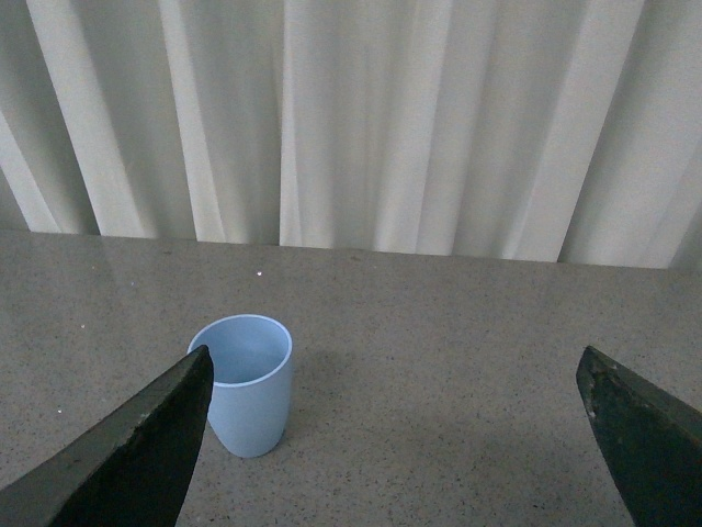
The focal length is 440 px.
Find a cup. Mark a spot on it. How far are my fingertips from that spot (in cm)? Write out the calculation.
Where the fingertips would meet: pixel (389, 362), depth ≈ 10.2 cm
Cup: pixel (249, 346), depth ≈ 38.3 cm
Forward = object depth - fingertip depth = 38.3 - 10.2 = 28.1 cm
Right of the fingertips ≈ -9.7 cm
Down from the fingertips ≈ 4.5 cm
Distance = sqrt(forward^2 + right^2 + down^2) = sqrt(28.1^2 + (-9.7)^2 + 4.5^2) = 30.1 cm
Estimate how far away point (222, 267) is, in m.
0.637
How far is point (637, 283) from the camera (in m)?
0.631
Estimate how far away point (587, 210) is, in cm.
64.4
